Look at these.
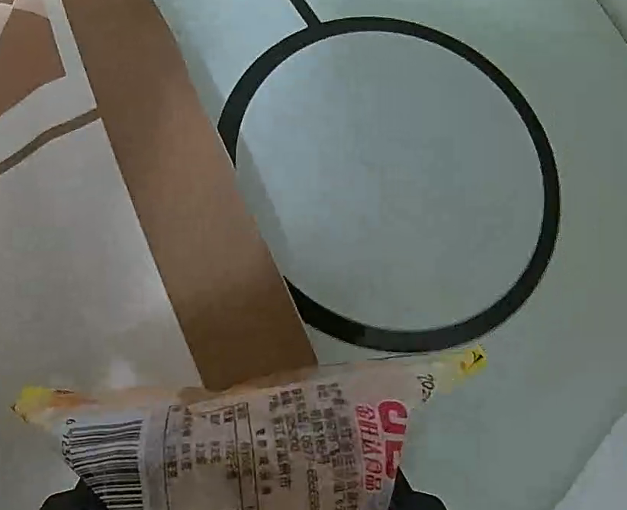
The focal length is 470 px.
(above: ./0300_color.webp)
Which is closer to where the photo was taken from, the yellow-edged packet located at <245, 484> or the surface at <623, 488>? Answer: the yellow-edged packet located at <245, 484>
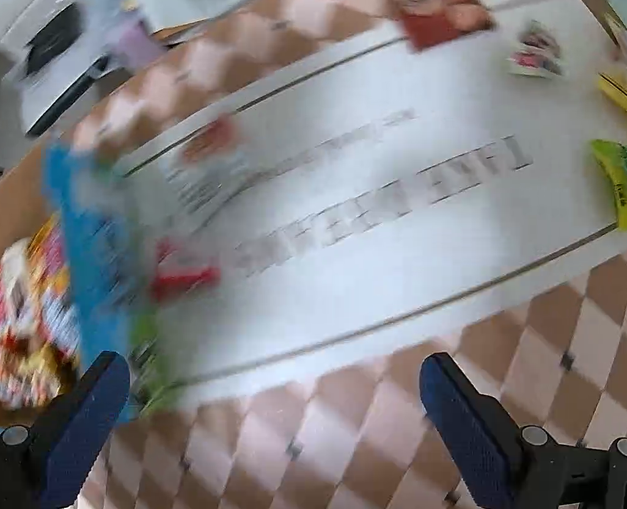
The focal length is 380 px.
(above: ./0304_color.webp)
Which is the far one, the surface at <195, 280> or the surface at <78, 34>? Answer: the surface at <78, 34>
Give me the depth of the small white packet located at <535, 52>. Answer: around 0.250m
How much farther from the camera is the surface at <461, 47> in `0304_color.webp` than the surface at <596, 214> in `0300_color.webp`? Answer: 0.137m
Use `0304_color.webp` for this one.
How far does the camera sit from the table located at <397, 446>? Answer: around 0.269m
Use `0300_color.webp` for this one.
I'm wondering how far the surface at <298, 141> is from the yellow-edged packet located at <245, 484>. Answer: around 0.098m
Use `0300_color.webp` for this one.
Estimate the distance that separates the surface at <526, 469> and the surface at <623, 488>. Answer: around 0.049m
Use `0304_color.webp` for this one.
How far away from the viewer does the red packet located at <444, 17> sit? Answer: around 0.276m
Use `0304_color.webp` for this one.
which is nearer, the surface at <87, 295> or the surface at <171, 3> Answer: the surface at <87, 295>
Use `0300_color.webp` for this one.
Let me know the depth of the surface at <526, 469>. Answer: around 0.129m
